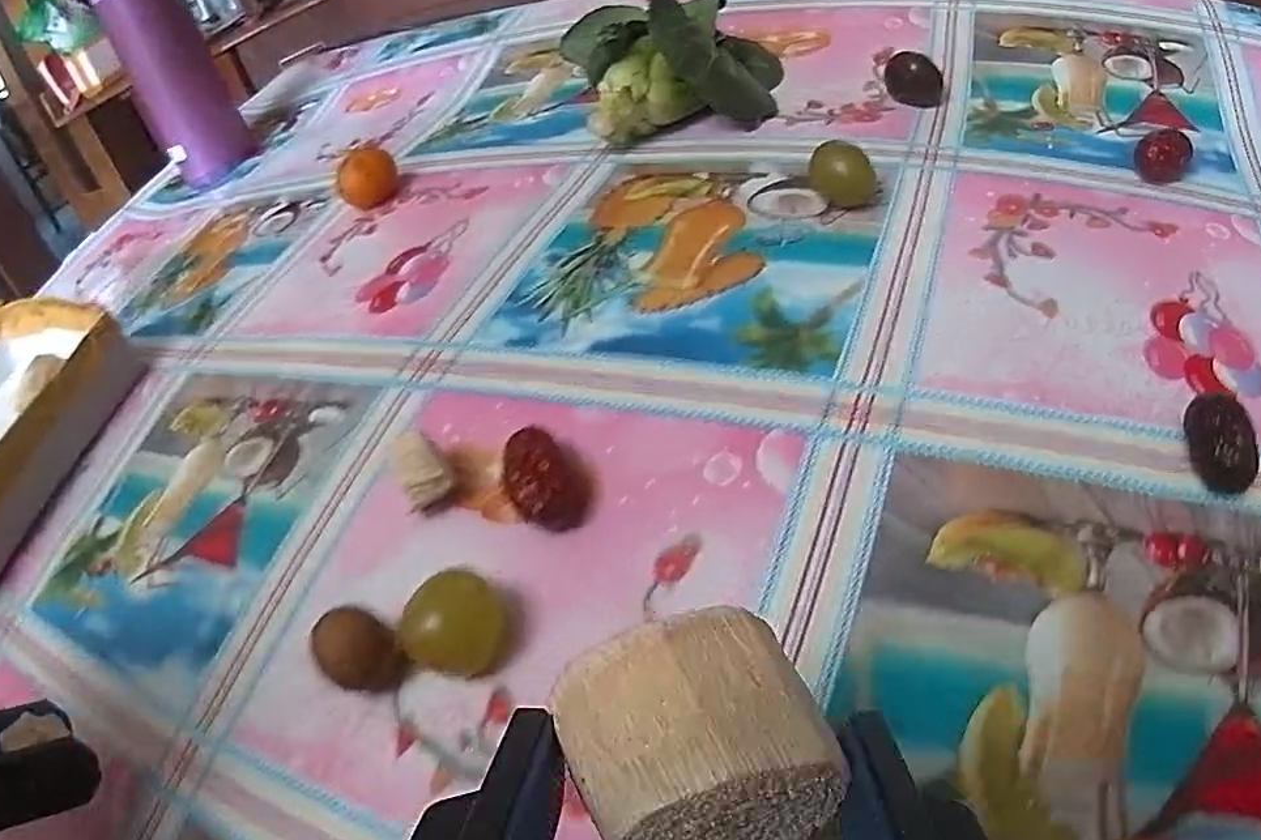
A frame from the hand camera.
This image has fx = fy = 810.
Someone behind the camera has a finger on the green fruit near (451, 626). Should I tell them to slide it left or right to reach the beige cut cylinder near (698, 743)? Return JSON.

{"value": "right"}

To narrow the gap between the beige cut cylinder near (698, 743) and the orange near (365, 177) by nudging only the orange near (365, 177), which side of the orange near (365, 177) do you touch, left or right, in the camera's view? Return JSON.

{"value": "left"}

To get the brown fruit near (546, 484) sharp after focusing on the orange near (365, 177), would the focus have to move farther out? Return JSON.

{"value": "no"}

